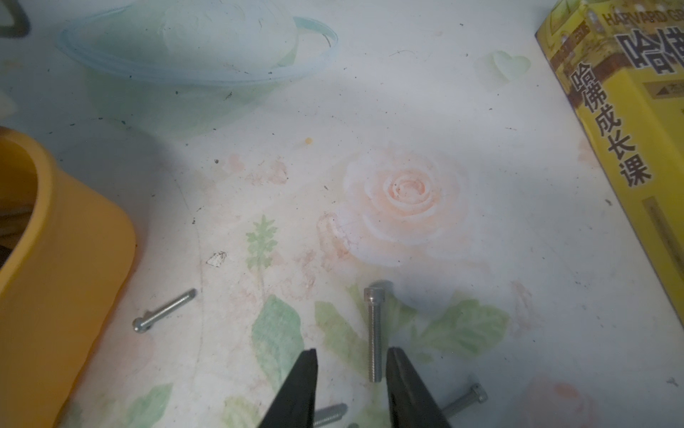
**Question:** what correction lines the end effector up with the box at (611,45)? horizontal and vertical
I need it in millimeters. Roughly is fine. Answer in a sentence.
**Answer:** The alignment correction needed for the box at (611,45) in the end effector's frame is 193 millimetres to the right and 118 millimetres up.

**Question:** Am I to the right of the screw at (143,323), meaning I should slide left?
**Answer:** Yes.

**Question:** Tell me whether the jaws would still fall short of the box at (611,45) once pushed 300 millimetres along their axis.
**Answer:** No.

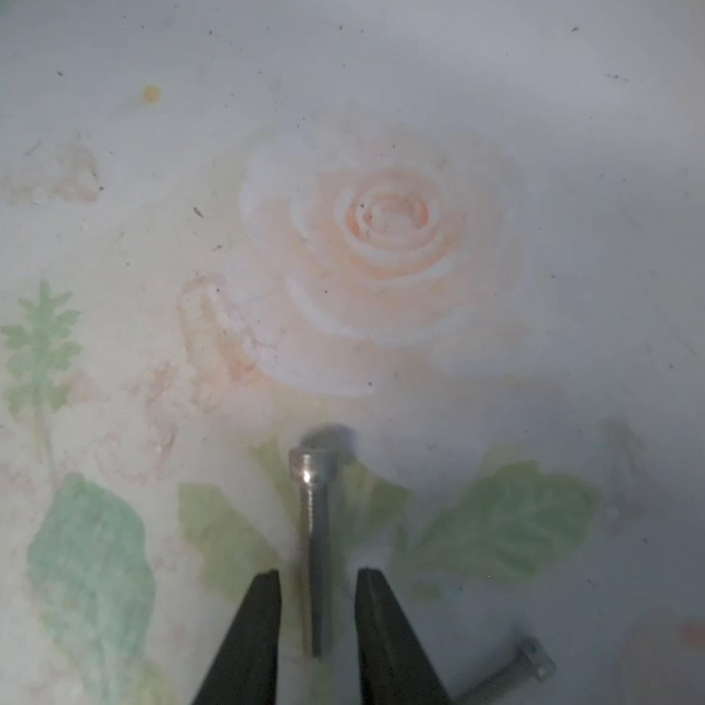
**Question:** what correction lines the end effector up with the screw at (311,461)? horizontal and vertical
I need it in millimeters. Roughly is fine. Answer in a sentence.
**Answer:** The alignment correction needed for the screw at (311,461) in the end effector's frame is 0 millimetres to the right and 14 millimetres up.

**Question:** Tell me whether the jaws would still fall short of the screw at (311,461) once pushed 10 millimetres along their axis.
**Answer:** Yes.

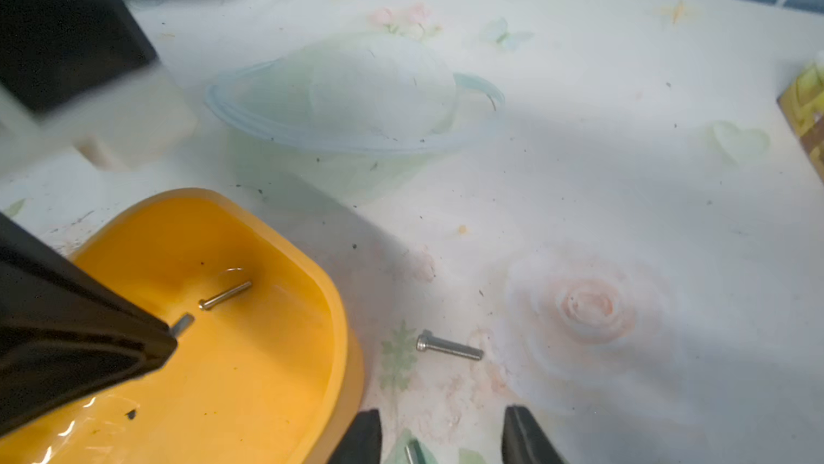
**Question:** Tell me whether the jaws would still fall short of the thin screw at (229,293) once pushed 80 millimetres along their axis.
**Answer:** Yes.

